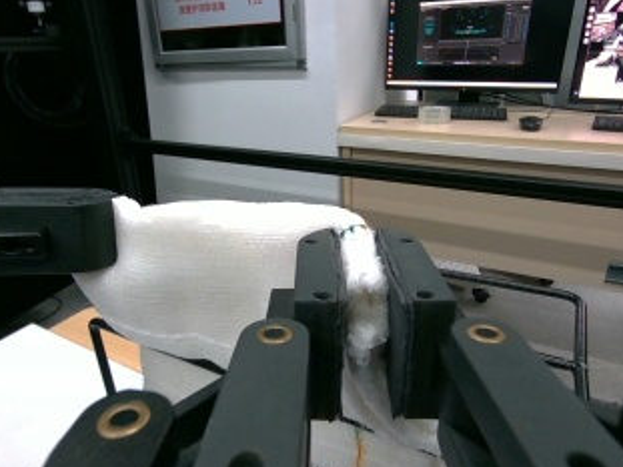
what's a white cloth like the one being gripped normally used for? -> it's normally used for wiping or drying things.
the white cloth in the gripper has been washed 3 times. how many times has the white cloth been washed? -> it's been washed 3 times.
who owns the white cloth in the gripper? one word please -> unknown
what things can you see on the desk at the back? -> there are two monitors, some black keyboards, a black mouse and a small white box.
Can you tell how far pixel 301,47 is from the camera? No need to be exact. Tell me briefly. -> Roughly 1.3 m.
